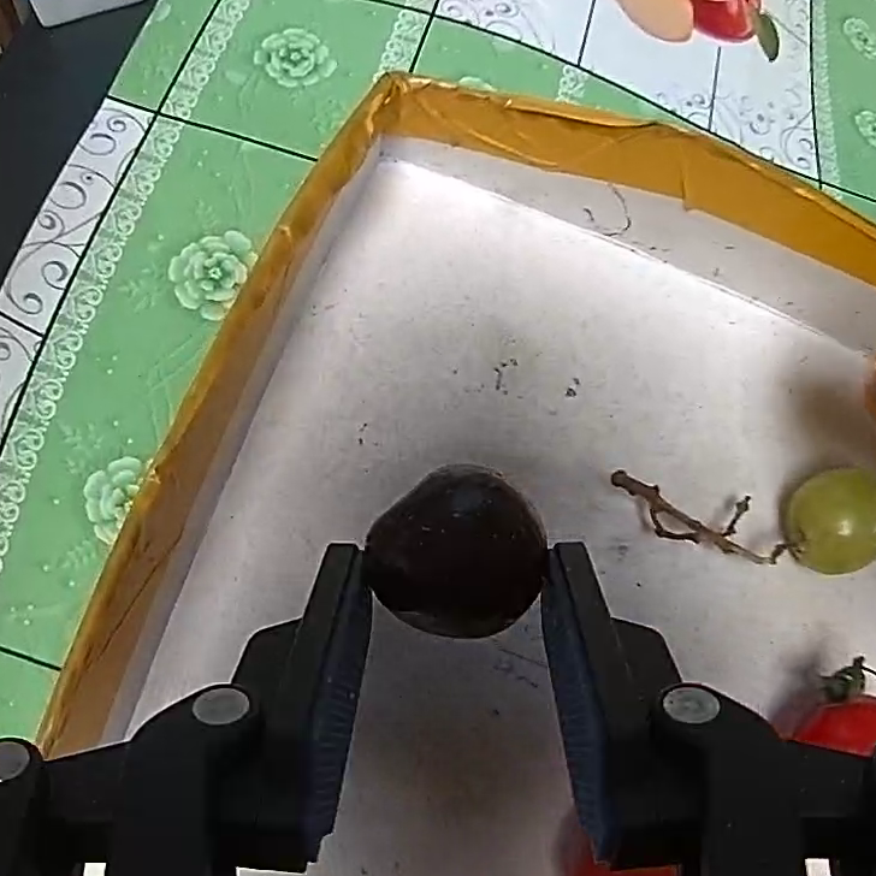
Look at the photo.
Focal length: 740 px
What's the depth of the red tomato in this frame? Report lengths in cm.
The camera is 13.0 centimeters from the red tomato.

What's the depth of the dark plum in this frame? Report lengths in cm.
The camera is 11.3 centimeters from the dark plum.

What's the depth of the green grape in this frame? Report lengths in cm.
The camera is 15.1 centimeters from the green grape.

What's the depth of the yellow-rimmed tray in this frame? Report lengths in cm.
The camera is 16.5 centimeters from the yellow-rimmed tray.

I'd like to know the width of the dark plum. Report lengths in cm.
I'd put it at 2.9 centimeters.

